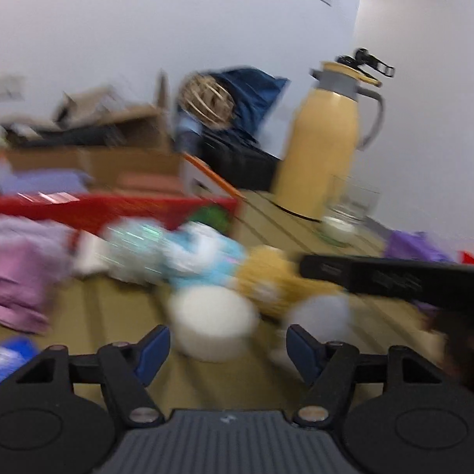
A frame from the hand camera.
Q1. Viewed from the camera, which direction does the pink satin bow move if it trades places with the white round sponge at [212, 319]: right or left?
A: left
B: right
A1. B

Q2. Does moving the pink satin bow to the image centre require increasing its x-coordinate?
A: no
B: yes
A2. B

